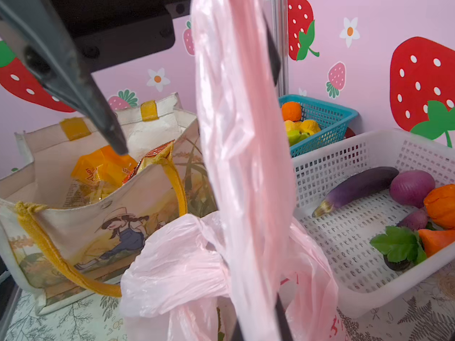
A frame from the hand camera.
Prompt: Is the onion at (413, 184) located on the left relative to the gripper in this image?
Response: No

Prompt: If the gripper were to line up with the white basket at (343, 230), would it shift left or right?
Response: Right

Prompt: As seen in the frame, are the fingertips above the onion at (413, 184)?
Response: No

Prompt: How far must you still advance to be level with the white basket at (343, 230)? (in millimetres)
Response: 270mm

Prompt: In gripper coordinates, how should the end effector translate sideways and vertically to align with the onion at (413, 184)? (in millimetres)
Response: Right by 277mm and down by 147mm

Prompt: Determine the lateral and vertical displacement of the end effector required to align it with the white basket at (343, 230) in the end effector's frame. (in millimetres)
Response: Right by 151mm and down by 217mm

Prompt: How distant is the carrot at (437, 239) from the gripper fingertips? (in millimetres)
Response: 343mm

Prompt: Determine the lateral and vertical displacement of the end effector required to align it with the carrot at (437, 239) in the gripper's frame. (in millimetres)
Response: Right by 244mm and down by 155mm

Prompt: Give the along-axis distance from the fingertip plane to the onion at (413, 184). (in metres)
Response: 0.303m

